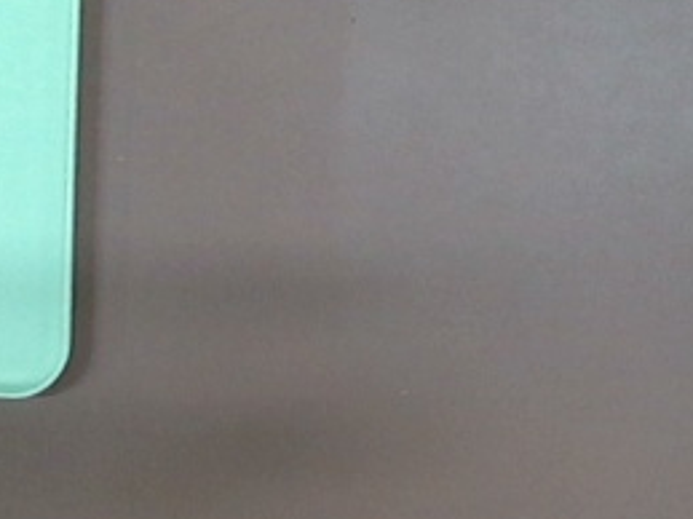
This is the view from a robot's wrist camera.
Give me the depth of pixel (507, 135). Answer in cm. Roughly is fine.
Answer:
approx. 59 centimetres
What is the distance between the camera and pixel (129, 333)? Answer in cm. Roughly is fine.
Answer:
approx. 62 centimetres
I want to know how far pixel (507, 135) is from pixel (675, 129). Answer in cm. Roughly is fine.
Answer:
approx. 10 centimetres
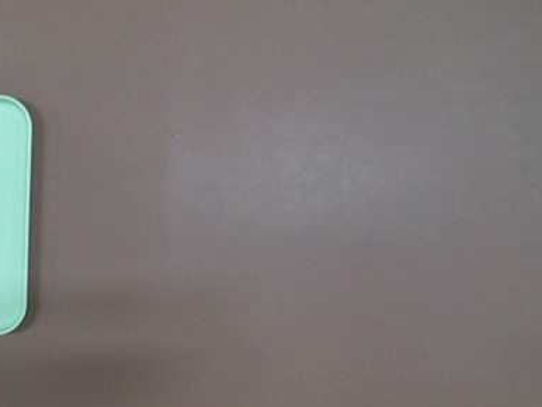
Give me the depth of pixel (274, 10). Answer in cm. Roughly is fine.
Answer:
approx. 62 centimetres
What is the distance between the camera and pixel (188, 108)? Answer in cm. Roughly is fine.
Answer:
approx. 61 centimetres
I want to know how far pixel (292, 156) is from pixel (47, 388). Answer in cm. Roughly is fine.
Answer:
approx. 38 centimetres
